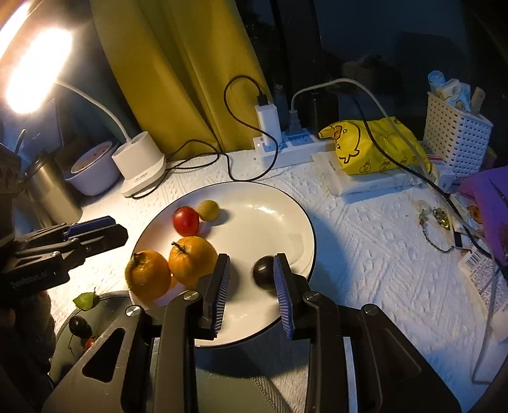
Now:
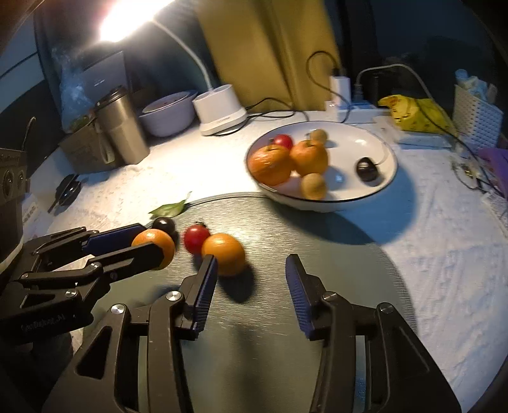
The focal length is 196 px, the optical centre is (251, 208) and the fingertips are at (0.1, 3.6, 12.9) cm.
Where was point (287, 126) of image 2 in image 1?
[193, 193]
